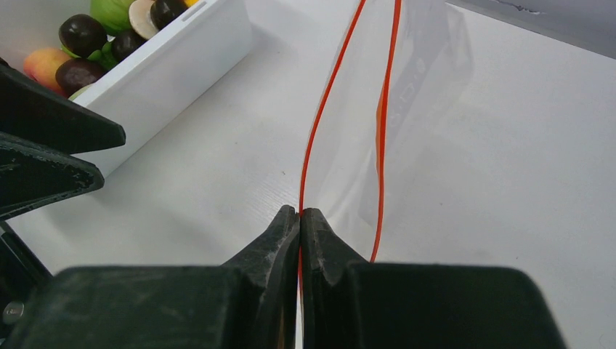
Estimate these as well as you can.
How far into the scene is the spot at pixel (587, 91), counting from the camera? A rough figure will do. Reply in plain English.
The depth is 43 cm.
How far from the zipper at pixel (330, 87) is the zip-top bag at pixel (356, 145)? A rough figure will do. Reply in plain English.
Just about 10 cm.
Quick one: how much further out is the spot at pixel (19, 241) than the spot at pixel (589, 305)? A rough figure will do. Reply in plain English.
Estimated 13 cm.
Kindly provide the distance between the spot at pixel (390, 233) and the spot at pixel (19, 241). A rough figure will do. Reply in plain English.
The distance is about 54 cm.
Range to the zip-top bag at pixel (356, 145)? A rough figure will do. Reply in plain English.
The zip-top bag at pixel (356, 145) sits about 44 cm away.
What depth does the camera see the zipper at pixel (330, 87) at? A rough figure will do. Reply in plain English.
Its depth is about 48 cm.
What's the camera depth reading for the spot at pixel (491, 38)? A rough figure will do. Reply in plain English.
Somewhere near 48 cm.
